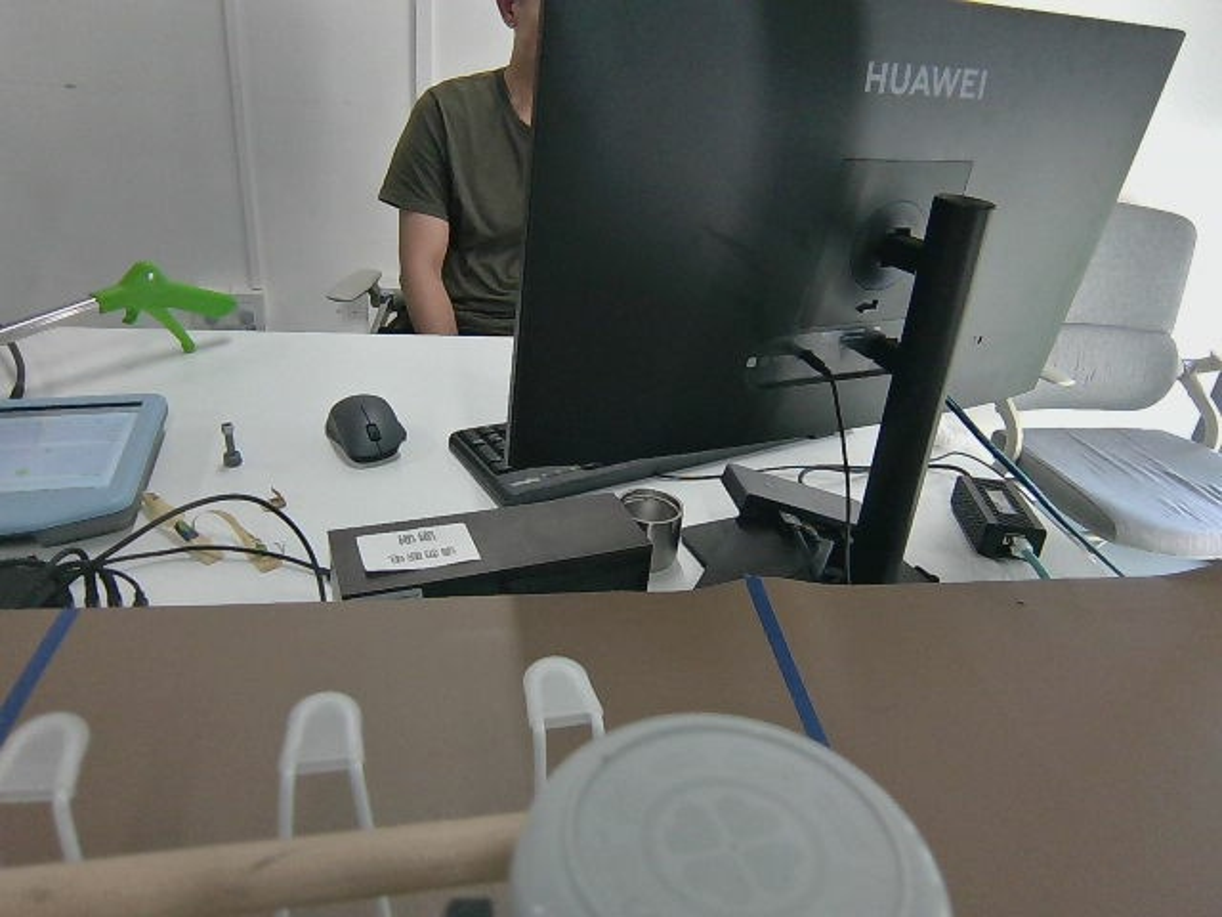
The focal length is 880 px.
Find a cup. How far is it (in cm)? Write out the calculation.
Location: (655, 511)
Endpoints: (645, 490), (675, 558)
Apparent size = sqrt((675 - 645)**2 + (558 - 490)**2) = 74 px
Real size ~ 6.4 cm
Depth = focal length * real size / apparent size = 880 * 6.4 / 74 = 76.1 cm
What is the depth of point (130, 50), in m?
1.986
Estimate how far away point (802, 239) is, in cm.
59.4
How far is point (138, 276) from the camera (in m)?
0.968
